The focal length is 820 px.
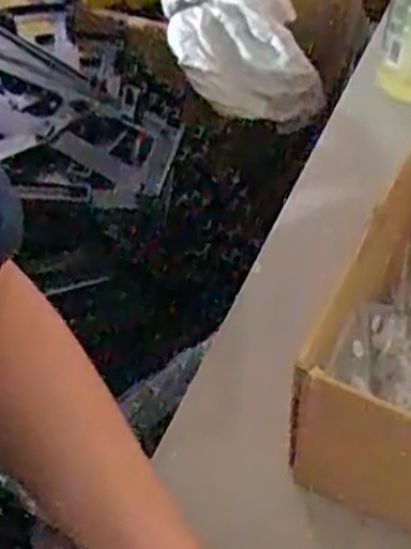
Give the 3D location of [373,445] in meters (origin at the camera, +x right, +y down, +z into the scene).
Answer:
(0.091, 0.093, 0.445)

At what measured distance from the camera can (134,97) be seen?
2.206ft

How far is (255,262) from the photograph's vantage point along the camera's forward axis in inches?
24.72

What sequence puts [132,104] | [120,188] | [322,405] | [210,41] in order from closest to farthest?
[322,405] → [120,188] → [132,104] → [210,41]

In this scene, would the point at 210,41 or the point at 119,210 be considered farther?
the point at 210,41

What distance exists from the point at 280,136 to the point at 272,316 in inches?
10.26

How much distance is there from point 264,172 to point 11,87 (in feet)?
0.76

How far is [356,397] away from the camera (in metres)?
0.42

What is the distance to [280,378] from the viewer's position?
56.9cm

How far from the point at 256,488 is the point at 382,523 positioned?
94 millimetres

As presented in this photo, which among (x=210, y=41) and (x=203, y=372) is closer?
(x=203, y=372)

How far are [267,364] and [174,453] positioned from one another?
0.09 meters

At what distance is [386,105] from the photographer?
0.71 meters

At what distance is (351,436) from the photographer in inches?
17.67

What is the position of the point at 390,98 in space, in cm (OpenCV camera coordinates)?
(16.0, -15.1, 71.5)

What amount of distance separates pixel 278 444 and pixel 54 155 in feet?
0.89

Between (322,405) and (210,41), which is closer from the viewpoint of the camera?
(322,405)

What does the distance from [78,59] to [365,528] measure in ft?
1.57

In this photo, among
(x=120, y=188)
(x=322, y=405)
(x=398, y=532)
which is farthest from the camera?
(x=120, y=188)

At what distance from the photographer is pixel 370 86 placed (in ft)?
2.38

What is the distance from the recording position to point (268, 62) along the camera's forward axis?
0.79 m

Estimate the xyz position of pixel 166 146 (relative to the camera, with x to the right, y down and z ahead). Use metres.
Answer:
(-0.029, -0.097, 0.628)

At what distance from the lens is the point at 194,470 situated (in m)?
0.56
